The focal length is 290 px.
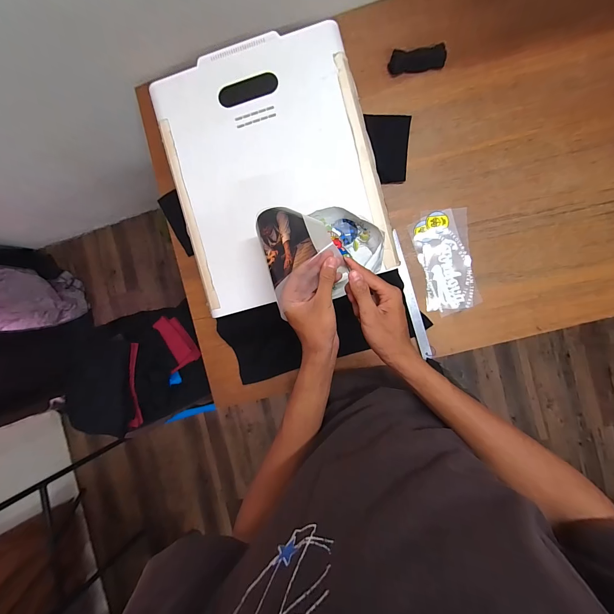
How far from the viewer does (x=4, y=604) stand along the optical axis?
1.191 m

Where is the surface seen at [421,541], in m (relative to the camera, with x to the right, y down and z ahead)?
(0.084, 0.172, 0.215)

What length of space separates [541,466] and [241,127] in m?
0.719

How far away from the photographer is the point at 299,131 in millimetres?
588

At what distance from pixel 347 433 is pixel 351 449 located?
0.027 metres

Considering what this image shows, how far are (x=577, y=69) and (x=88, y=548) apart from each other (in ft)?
8.596

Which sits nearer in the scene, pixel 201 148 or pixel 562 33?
pixel 201 148

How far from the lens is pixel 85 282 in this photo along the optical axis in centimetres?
171.2

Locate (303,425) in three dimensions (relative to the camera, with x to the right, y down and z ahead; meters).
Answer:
(-0.005, 0.158, 0.391)

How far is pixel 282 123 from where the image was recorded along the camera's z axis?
0.590m

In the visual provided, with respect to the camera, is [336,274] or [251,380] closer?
[336,274]

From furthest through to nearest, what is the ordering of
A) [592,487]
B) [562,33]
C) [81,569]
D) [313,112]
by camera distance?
[81,569] → [562,33] → [313,112] → [592,487]

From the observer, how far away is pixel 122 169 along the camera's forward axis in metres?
1.575

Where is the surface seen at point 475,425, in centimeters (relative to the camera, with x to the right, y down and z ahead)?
(19.8, 14.0, 34.6)

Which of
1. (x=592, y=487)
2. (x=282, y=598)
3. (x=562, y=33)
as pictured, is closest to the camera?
(x=282, y=598)

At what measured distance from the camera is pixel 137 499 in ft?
5.415

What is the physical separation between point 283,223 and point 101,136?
59.67 inches

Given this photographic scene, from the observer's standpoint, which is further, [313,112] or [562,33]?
[562,33]

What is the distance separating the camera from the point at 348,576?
200 millimetres

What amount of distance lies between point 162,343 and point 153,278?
2.852 feet

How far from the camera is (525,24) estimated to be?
70.2 centimetres

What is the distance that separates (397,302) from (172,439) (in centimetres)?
171.5

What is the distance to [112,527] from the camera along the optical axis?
64.06 inches
